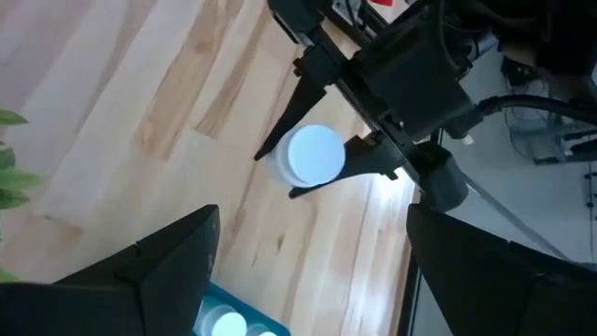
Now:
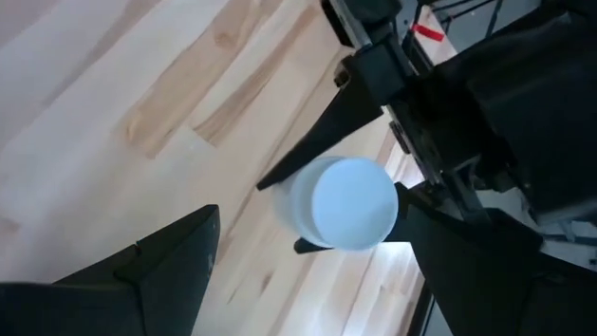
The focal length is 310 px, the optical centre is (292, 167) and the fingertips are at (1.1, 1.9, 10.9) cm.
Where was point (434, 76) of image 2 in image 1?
[354, 61]
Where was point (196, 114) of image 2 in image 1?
[194, 115]
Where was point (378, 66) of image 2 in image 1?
[318, 60]
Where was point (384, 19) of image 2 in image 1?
[316, 27]
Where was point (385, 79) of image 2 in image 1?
[324, 68]
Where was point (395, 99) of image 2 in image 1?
[338, 78]
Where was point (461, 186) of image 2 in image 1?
[391, 129]
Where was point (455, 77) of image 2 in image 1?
[363, 61]
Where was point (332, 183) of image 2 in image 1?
[300, 144]
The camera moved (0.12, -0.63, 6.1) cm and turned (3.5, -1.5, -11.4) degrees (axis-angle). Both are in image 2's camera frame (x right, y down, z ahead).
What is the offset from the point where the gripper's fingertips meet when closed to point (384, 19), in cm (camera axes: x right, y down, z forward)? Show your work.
Same point in image 1: (316, 27)
Lens distortion: small
Without the rotation = (316, 27) rotated by (-3.5, 1.5, 11.4) degrees = (348, 57)
Parallax in y = 57 − 19 = 38 px
Pixels from centre = 57 − 167 = -110 px
Depth = (focal length × move down − pixels from centre × move ahead) ÷ parallax = (310 × (-0.63) − (-110) × 6.1) ÷ 38 = (-195.3 − (-671)) ÷ 38 = 475.7 ÷ 38 = 12.5 cm
Right of the camera = (x − centre x) × depth ÷ focal length = (384 − 292) × 12.5 ÷ 310 = 3.7 cm
Down from the camera = (y − centre y) × depth ÷ focal length = (19 − 167) × 12.5 ÷ 310 = -6.0 cm
From the fingertips = (right, down, depth) − fingertips = (3.7, -6.0, 12.5) − (1.1, 1.9, 10.9) = (2.6, -7.9, 1.6) cm
Between the fingers? no
